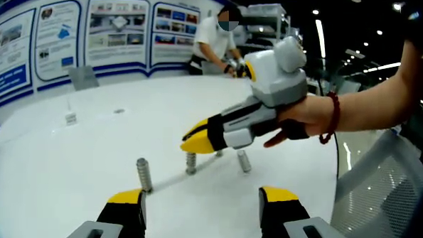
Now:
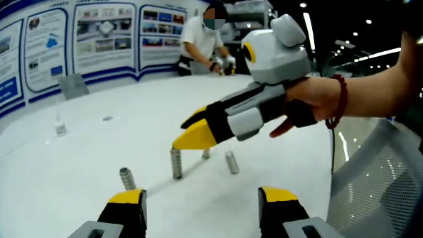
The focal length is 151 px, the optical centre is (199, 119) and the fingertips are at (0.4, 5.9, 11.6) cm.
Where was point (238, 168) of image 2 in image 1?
[250, 166]
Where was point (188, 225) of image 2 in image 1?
[193, 221]
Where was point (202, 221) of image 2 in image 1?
[207, 217]
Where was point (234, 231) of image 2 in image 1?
[239, 228]
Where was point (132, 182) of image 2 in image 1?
[148, 173]
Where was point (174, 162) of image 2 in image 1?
[188, 157]
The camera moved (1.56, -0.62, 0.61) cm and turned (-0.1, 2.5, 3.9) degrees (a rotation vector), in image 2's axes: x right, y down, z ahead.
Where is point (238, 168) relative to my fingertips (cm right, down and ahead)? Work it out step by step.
Same point in image 1: (250, 166)
Lens distortion: small
Without the rotation = (250, 166) rotated by (0.1, -2.5, -3.9) degrees = (246, 162)
Disparity in x = 246 − 238 = 8 px, too small to triangulate
Depth by eye ≈ 25.4 cm
Right of the camera ≈ 7.0 cm
Down from the camera ≈ 8.7 cm
From the fingertips = (right, down, depth) − fingertips = (7.0, 8.7, 25.4) − (0.4, 5.9, 11.6) = (6.6, 2.8, 13.8) cm
Would closing now pinch that exact spot? no
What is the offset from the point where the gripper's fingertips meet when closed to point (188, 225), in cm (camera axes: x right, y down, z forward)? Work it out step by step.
Same point in image 1: (193, 221)
Lens distortion: too large to triangulate
Depth by eye ≈ 15.3 cm
Right of the camera ≈ -1.3 cm
Down from the camera ≈ 13.1 cm
From the fingertips = (right, down, depth) − fingertips = (-1.3, 13.1, 15.3) − (0.4, 5.9, 11.6) = (-1.7, 7.2, 3.7) cm
Would closing now pinch that exact spot? no
